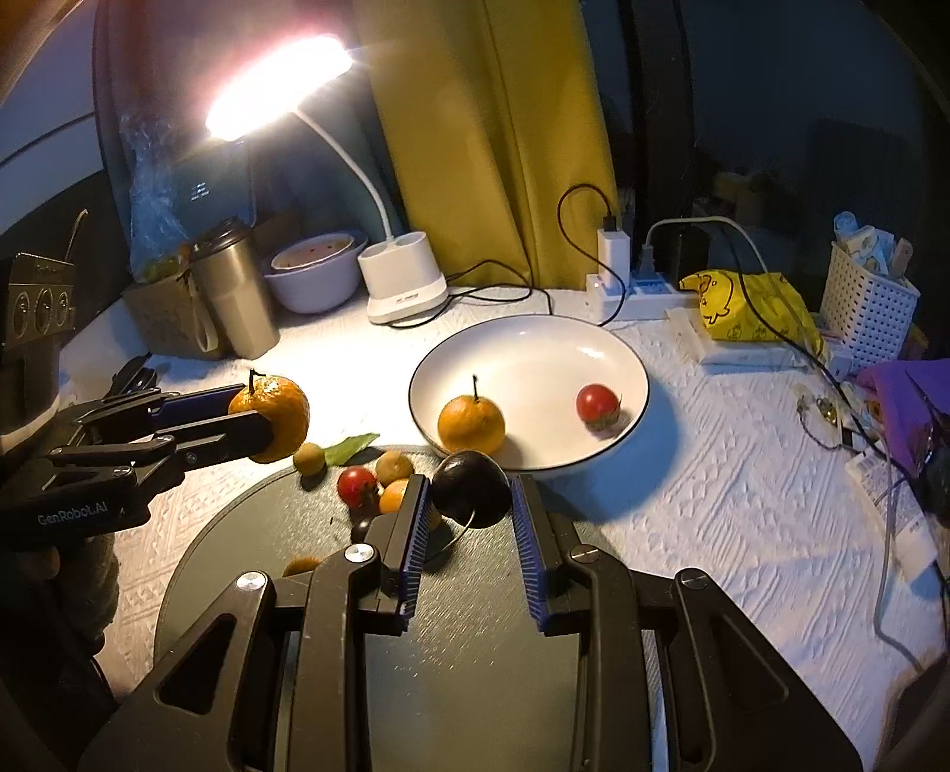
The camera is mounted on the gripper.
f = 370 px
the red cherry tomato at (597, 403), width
3 cm
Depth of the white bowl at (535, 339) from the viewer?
32 cm
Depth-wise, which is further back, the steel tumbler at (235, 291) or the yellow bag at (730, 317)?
the steel tumbler
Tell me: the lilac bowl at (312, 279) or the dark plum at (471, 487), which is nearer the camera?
the dark plum
